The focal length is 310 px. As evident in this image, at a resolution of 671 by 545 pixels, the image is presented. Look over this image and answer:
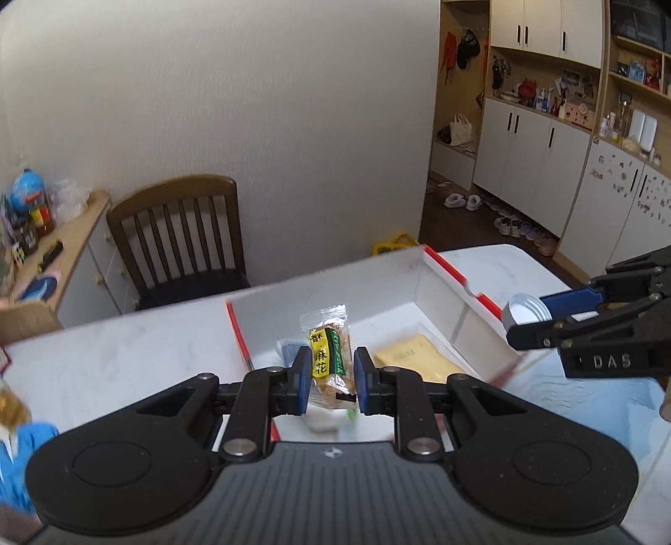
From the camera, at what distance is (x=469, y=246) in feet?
6.79

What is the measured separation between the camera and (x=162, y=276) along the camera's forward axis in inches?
40.71

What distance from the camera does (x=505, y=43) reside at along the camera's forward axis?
1646 mm

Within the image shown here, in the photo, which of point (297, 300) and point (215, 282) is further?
point (215, 282)

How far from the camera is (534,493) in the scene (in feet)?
0.13

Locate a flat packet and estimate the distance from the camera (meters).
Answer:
(414, 356), 0.372 meters

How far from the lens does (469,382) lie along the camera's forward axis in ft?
0.30

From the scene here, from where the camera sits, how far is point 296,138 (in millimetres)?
1030

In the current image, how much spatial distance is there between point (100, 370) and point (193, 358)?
0.16 m

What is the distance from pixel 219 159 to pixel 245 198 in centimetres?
18.1

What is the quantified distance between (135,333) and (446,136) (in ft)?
10.33

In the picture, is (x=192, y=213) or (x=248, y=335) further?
(x=192, y=213)

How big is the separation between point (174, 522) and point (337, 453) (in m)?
0.04

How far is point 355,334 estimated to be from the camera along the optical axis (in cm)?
44.2

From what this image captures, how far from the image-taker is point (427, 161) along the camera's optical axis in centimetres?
130.2

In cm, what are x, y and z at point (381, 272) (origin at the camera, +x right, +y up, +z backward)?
(6.7, 0.9, -42.3)

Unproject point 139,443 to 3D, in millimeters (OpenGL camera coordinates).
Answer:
(-43, -37, -53)

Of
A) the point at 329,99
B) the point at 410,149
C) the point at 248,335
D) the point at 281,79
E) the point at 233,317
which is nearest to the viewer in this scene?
the point at 233,317
